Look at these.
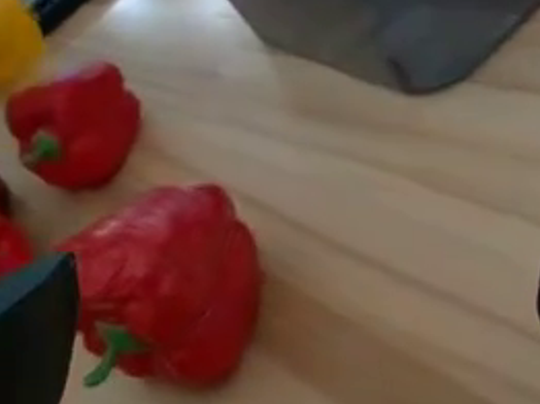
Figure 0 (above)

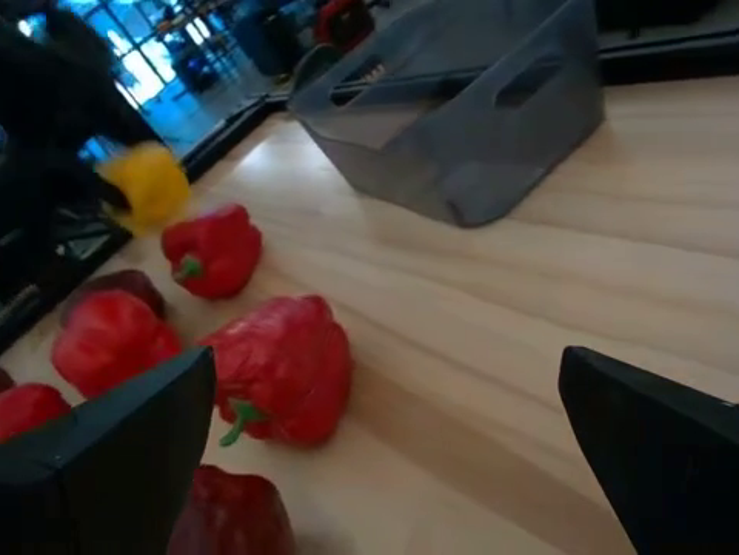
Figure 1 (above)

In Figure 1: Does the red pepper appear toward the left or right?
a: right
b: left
b
